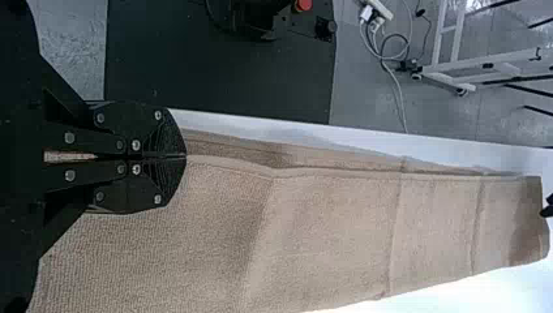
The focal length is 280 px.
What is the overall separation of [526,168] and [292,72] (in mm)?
561

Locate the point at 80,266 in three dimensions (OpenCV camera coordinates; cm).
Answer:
(-14.0, 7.8, 19.6)

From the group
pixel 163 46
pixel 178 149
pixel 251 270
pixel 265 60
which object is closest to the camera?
pixel 178 149

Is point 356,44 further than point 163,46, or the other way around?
point 356,44

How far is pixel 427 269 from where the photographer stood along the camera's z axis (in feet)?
1.289

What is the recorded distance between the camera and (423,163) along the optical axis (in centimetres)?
37.3

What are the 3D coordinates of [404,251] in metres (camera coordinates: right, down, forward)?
(0.161, 0.125, 0.366)

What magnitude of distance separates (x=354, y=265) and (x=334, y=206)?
0.080 meters

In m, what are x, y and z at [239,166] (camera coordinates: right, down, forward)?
(-0.035, 0.009, 0.239)

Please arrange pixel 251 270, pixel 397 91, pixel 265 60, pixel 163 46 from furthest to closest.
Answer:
pixel 397 91
pixel 265 60
pixel 163 46
pixel 251 270

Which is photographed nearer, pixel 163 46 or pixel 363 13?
pixel 163 46

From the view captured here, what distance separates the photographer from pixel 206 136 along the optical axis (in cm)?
23.6

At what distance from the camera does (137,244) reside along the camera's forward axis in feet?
0.700

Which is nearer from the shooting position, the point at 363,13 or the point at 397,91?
the point at 363,13

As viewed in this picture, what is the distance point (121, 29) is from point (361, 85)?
1.047m

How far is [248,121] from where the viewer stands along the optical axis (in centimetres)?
25.3

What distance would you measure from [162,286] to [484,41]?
7.573ft

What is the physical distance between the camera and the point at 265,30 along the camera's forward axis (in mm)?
682

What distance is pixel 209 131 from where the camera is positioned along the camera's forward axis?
0.777ft

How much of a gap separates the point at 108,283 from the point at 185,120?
0.439ft

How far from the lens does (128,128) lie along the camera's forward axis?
0.151 metres

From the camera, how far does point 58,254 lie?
188 millimetres

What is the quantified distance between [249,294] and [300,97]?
0.624 m
